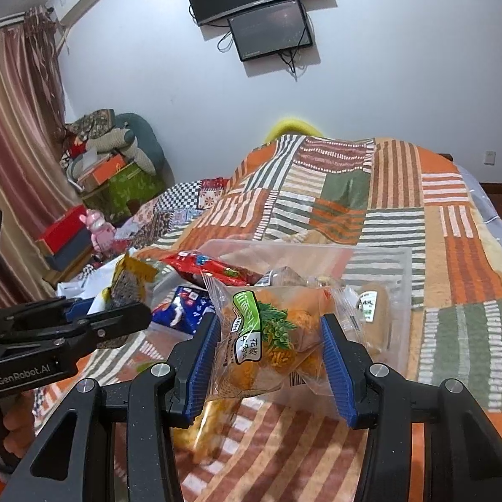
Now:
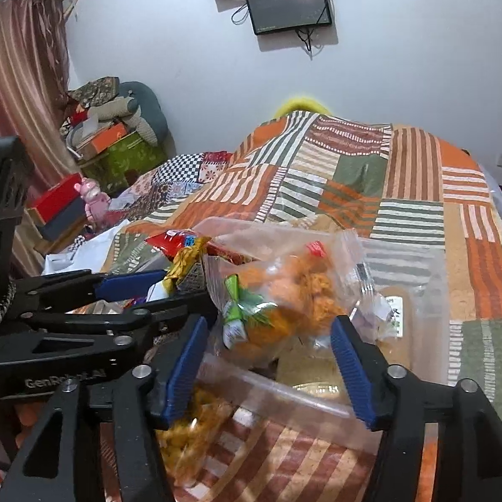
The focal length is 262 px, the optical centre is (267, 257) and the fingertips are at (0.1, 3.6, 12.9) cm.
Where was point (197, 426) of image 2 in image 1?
[211, 408]
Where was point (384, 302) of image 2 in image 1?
[360, 296]
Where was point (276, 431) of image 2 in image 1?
[278, 410]
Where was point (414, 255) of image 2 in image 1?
[397, 257]
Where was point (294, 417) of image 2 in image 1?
[292, 398]
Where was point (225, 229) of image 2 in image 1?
[226, 249]
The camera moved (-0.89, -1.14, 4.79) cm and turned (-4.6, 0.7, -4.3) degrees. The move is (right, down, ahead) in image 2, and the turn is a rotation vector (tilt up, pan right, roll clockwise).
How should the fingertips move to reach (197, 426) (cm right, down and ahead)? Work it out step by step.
Match in image 1: (211, 408)
Lens distortion: too large to triangulate
Depth ≈ 14.6 cm
Right of the camera ≈ -4.7 cm
Down from the camera ≈ 11.5 cm
Offset = (right, down, depth) - fingertips = (-4.7, 11.5, 14.6) - (0.1, 3.6, 12.9) = (-4.8, 7.9, 1.7) cm
Between the fingers? no
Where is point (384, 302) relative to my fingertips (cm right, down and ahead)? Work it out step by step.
Match in image 1: (360, 296)
Lens distortion: too large to triangulate
Depth ≈ 14.6 cm
Right of the camera ≈ 7.1 cm
Down from the camera ≈ 2.7 cm
Offset = (right, down, depth) - fingertips = (7.1, 2.7, 14.6) - (0.1, 3.6, 12.9) = (7.0, -0.9, 1.7) cm
Between the fingers? no
